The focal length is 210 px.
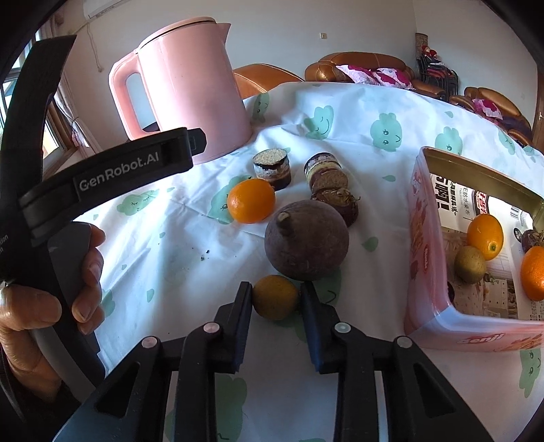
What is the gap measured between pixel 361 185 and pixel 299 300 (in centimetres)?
12.5

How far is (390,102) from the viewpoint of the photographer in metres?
0.217

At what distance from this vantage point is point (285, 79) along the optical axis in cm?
92.7

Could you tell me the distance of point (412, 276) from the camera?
0.111 m

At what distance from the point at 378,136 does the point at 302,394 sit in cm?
28.7

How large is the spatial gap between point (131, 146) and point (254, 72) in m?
1.277

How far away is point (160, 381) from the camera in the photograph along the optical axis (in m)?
0.053

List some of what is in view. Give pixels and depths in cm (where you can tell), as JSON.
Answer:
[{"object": "pink kettle", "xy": [190, 88], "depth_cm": 20.4}, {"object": "orange", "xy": [251, 201], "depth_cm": 15.9}, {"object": "greenish fruit", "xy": [470, 264]}, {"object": "small dull-yellow fruit", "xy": [274, 296], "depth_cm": 10.9}, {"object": "pink box", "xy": [428, 245], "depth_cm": 9.3}, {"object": "large dark purple fruit", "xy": [307, 240], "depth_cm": 10.2}]

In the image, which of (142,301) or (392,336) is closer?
(392,336)

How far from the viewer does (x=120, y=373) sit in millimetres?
46

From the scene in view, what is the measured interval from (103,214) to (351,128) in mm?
365

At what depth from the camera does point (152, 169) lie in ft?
0.228

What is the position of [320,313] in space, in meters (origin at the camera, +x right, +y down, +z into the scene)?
(0.021, 0.036, 0.089)

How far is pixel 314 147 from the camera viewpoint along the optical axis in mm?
220

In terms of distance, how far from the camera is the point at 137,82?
1256 millimetres

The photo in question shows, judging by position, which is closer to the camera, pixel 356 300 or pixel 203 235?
pixel 356 300

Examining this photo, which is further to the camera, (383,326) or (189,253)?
(189,253)

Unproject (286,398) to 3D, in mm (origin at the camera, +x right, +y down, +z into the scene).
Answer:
(7, 89, 87)
